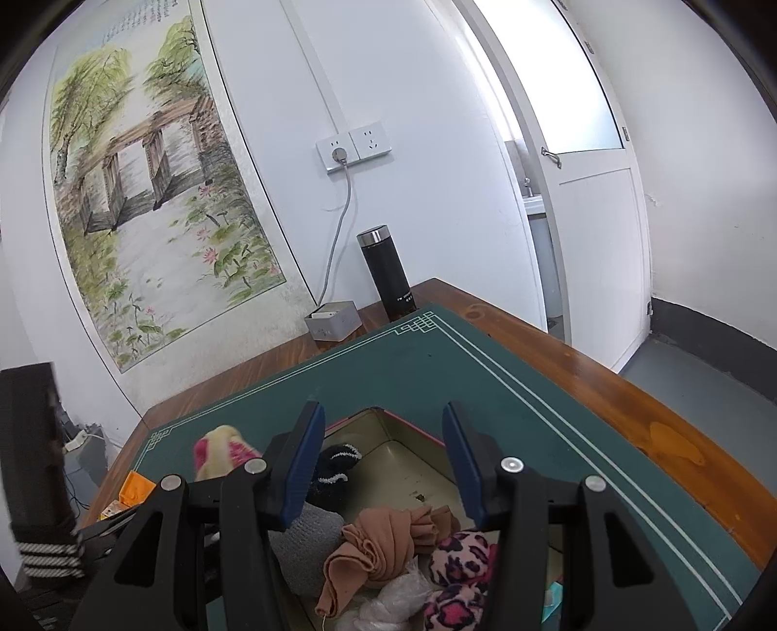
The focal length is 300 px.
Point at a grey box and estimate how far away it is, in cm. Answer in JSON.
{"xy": [333, 321], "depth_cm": 62.0}
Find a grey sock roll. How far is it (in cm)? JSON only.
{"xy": [311, 538], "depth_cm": 18.0}
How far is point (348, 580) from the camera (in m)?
0.13
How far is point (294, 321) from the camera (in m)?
0.76
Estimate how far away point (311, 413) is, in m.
0.11
